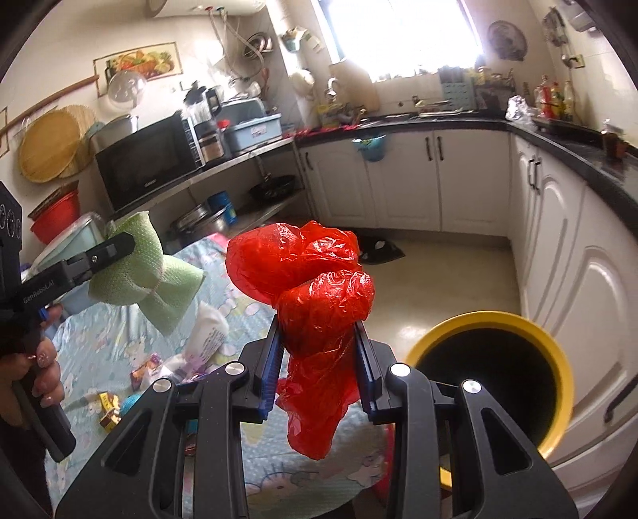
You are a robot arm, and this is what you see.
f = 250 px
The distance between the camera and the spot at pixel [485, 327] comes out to 31 cm.
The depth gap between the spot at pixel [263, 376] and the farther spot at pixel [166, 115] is 95 cm.
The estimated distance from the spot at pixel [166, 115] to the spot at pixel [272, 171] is 86 cm.
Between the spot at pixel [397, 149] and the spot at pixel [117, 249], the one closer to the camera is the spot at pixel [117, 249].
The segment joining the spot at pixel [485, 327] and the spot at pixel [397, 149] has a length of 111 cm.
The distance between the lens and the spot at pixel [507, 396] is 29 cm.
